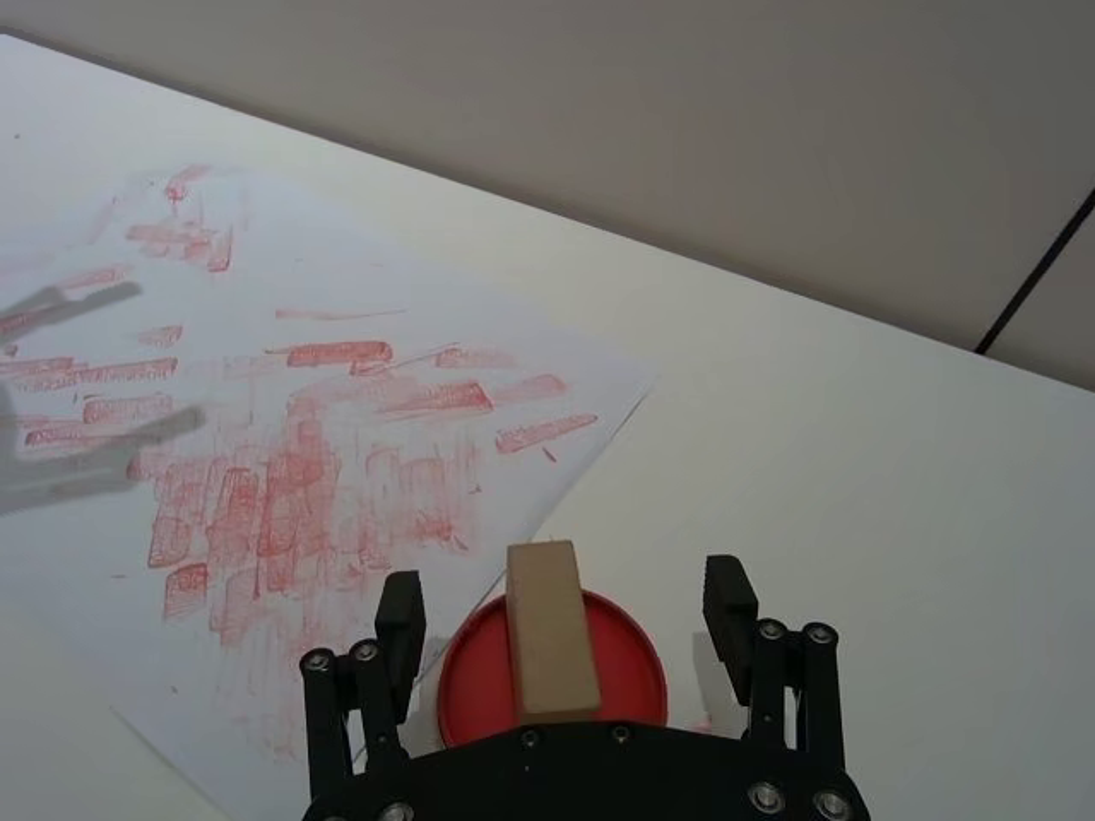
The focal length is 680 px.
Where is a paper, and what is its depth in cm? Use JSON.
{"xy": [305, 409], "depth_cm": 26.3}
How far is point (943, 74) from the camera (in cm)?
24.3
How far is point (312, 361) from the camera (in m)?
0.279
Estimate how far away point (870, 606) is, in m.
0.225
